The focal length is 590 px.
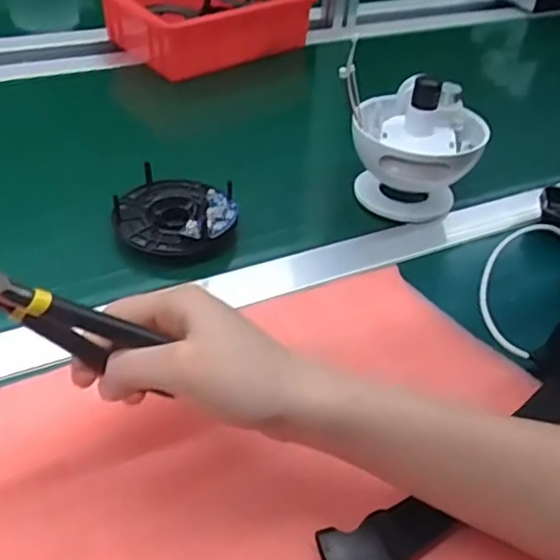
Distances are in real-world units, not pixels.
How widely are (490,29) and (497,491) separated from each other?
39.22 inches

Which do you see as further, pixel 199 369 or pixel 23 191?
pixel 23 191

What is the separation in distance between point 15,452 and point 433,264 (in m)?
0.45

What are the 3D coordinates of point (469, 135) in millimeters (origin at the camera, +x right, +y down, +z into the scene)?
(175, -133, 549)

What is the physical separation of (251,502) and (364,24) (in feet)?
3.82

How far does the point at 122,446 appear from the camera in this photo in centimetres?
34.2

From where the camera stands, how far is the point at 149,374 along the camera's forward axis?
0.26m

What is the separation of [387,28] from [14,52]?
77.8cm

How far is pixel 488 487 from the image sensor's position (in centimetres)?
29.9

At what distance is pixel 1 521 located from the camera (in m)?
0.30

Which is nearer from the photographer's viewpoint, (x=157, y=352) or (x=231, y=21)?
(x=157, y=352)

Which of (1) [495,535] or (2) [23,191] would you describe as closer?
(1) [495,535]

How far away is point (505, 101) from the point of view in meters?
1.25

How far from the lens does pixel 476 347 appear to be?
42.8 cm

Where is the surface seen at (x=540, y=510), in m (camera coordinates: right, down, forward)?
(0.130, 0.115, 0.296)

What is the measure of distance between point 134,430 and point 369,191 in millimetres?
330

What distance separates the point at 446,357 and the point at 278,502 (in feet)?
0.55

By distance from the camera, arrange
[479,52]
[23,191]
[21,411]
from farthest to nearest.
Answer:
[479,52], [23,191], [21,411]

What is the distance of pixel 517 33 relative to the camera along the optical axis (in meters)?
1.04

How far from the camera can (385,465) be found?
0.30 metres

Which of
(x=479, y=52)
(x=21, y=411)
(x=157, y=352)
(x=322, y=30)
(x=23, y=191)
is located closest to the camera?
(x=157, y=352)

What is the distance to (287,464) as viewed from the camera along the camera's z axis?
0.34 meters

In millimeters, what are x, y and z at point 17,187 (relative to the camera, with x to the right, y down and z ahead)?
(-315, -111, 713)
